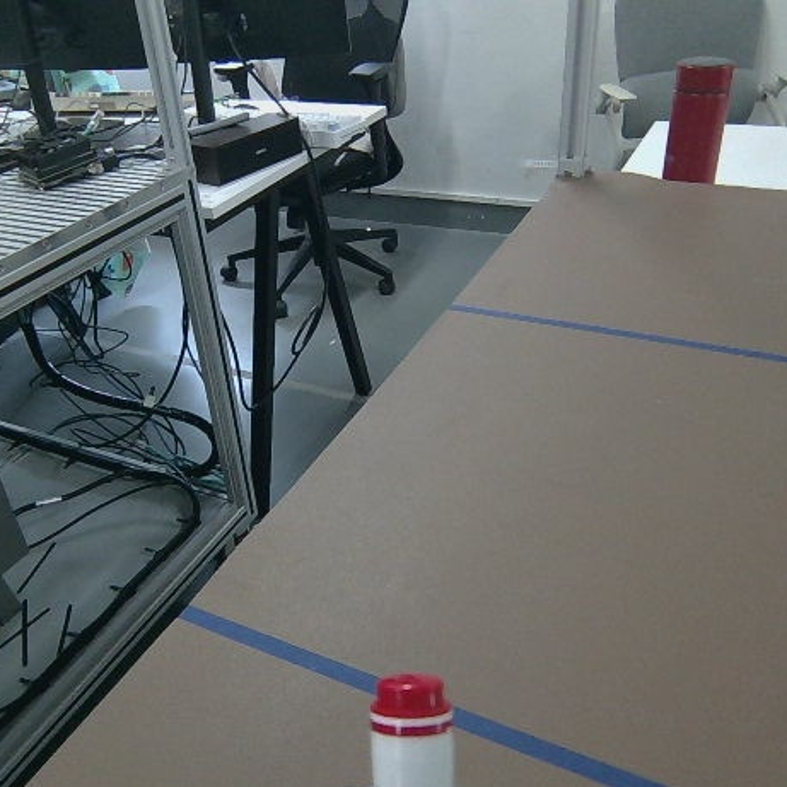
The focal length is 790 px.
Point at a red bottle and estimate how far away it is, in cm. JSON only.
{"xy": [704, 77], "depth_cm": 92.8}
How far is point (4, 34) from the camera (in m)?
1.68
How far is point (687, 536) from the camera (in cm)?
46.5
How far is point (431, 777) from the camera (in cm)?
15.0
